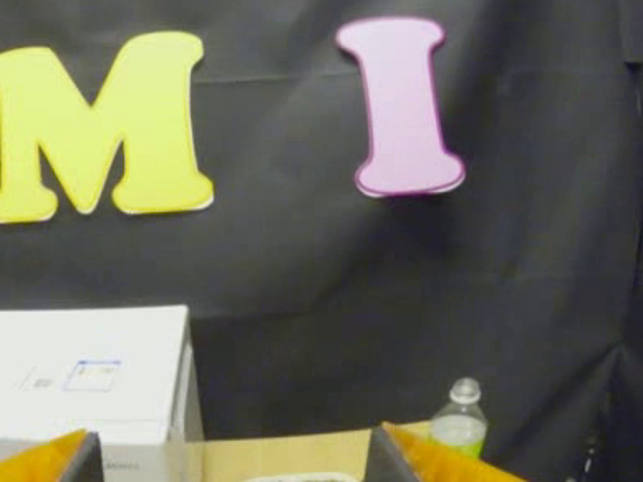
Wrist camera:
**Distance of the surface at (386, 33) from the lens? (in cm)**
74.2

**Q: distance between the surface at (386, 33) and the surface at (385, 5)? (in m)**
0.057

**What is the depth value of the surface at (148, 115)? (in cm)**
73.6

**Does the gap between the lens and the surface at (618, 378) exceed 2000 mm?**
no

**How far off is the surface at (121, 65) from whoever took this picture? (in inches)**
28.1

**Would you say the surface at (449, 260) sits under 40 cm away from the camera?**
no

